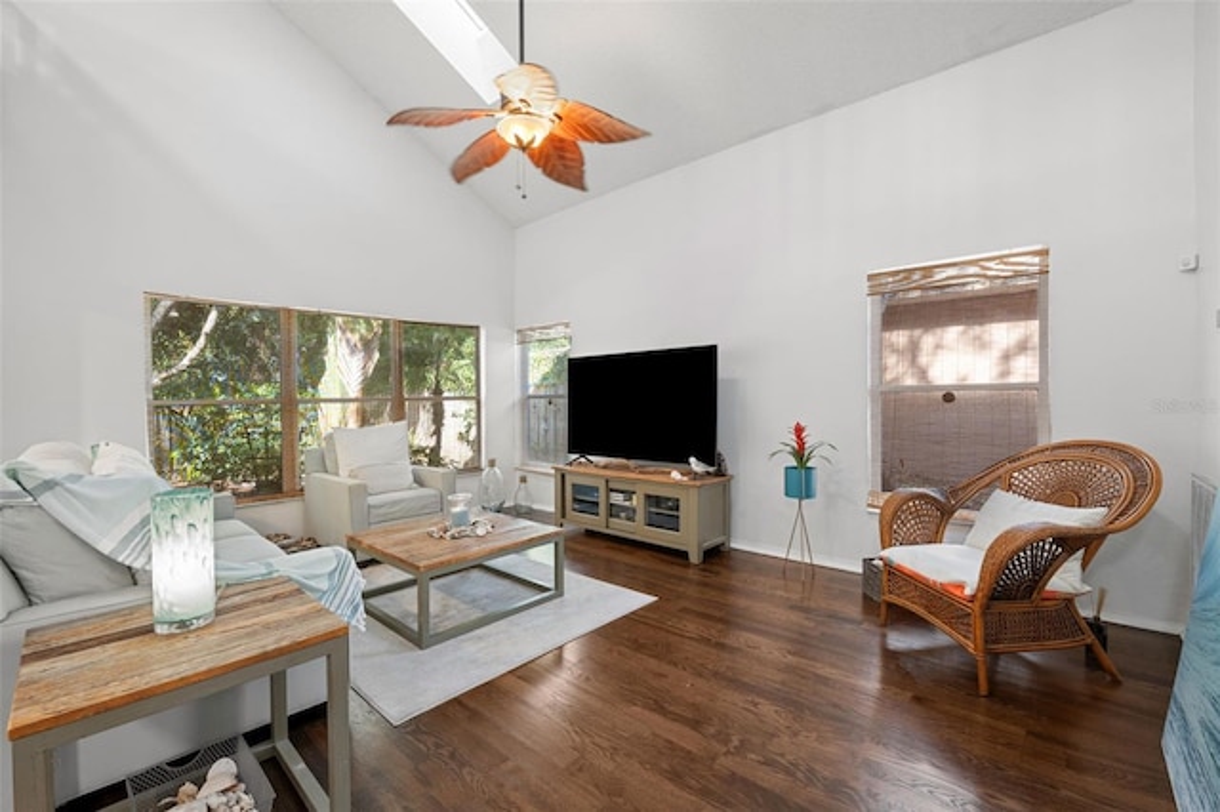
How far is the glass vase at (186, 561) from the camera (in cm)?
135.3
